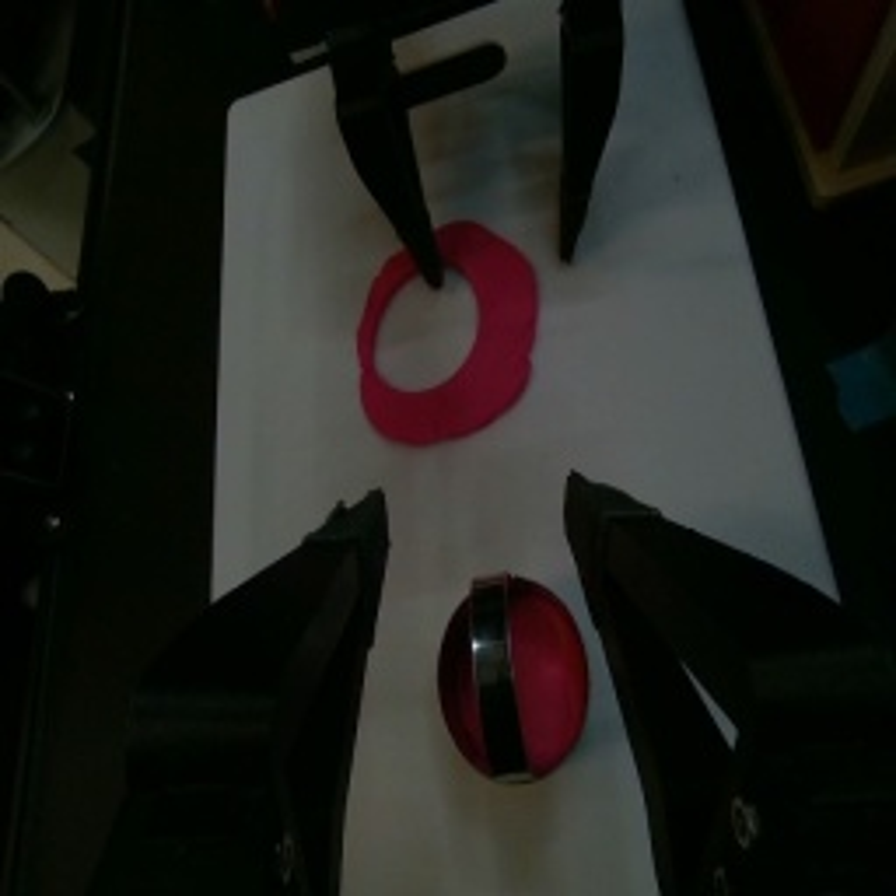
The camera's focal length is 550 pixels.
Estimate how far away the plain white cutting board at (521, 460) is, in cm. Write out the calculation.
Real size ≈ 25.4 cm
Opposite edges: (219, 540), (781, 393)
Size in pixels = √((781 − 219)² + (540 − 393)²) = 581 px
Depth = focal length × real size ÷ size in pixels = 550 × 25.4 ÷ 581 = 24.0 cm
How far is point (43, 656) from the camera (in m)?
0.287
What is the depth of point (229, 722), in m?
0.070
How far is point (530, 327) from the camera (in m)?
0.250
